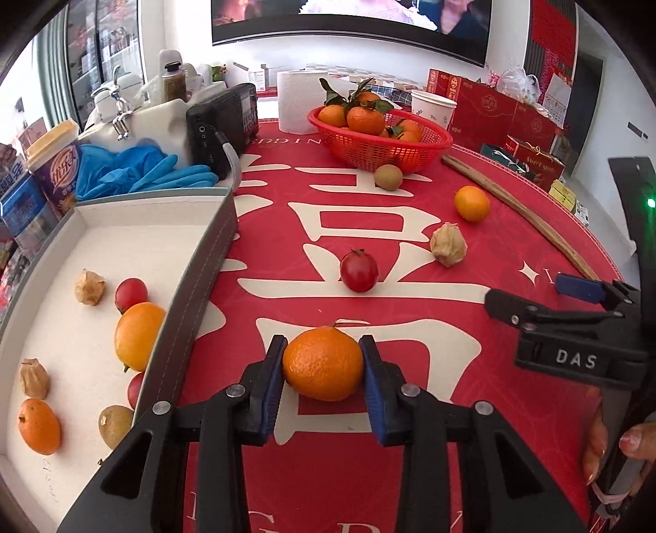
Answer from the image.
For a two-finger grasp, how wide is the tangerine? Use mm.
about 34 mm
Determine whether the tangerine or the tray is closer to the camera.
the tangerine
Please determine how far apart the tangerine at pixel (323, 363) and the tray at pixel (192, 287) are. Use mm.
about 79 mm
